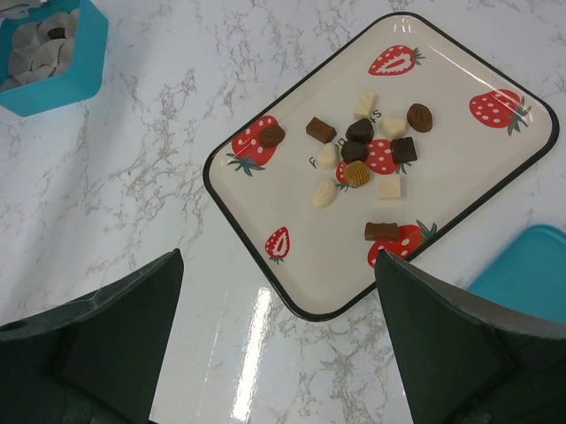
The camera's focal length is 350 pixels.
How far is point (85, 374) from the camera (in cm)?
7.7
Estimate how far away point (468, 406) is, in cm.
7.7
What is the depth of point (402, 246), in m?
0.371
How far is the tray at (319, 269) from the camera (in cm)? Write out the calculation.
Physical size: about 35.3 cm
Opposite edges: (251, 253), (489, 64)
Size in the image = sqrt((489 - 251)^2 + (253 - 64)^2) = 304 px
Distance = focal length * physical size / size in the image = 350 * 35.3 / 304 = 40.6 cm
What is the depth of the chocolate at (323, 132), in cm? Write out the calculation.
Physical size: about 3.6 cm
Opposite edges: (309, 124), (333, 138)
Size in the image = sqrt((333 - 309)^2 + (138 - 124)^2) = 28 px
Distance = focal length * physical size / size in the image = 350 * 3.6 / 28 = 45.0 cm
